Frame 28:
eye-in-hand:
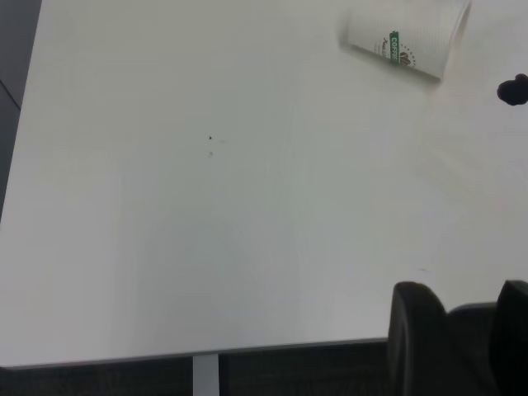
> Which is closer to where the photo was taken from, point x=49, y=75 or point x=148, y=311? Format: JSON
{"result": "point x=148, y=311"}
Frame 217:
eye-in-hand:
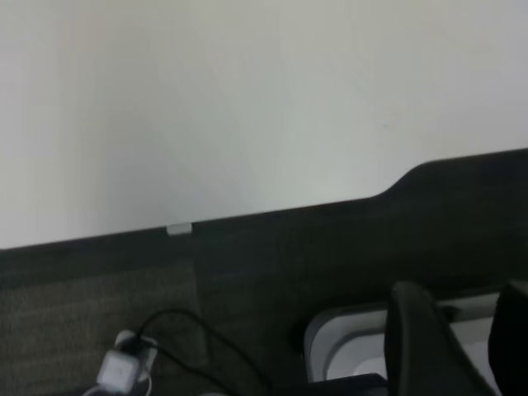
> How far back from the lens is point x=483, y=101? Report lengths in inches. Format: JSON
{"result_in": 18.7}
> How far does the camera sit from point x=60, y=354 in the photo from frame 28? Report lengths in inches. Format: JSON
{"result_in": 18.4}
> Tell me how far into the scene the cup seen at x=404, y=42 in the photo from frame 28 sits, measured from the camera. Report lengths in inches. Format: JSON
{"result_in": 22.3}
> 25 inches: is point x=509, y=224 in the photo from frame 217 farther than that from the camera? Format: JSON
{"result": true}
